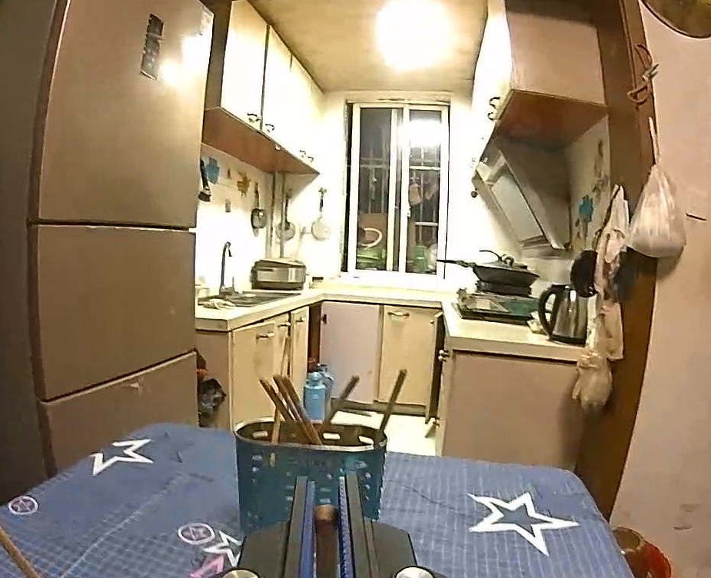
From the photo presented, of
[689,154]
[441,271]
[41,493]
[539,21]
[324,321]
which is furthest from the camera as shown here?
[441,271]

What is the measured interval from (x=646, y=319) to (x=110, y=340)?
140.5cm

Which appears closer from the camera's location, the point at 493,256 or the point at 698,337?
the point at 698,337

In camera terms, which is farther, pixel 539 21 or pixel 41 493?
pixel 539 21

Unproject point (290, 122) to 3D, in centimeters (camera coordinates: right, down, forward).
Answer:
(-37.0, -101.2, 271.7)

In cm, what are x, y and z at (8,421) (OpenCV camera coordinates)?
(-74.7, 25.8, 79.0)

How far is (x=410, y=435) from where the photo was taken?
8.998 ft

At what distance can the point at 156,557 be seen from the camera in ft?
1.334

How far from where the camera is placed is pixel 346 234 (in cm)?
363.0

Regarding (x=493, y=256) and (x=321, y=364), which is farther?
(x=321, y=364)

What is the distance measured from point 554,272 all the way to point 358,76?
194.5 cm

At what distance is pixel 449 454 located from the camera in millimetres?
1587

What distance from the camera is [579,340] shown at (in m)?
1.586

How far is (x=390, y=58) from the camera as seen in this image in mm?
2797

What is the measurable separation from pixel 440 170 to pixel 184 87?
2.637 m

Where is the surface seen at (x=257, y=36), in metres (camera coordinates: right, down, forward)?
(-0.465, -1.302, 2.128)

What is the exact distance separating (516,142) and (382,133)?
165.0 cm

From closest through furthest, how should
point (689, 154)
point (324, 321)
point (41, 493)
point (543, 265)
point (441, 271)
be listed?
point (41, 493), point (689, 154), point (543, 265), point (324, 321), point (441, 271)

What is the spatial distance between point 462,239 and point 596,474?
2.294 meters

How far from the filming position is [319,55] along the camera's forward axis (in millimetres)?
2789

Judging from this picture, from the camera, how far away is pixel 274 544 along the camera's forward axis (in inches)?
3.33

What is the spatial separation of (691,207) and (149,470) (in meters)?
1.500

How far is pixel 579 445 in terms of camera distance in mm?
1505
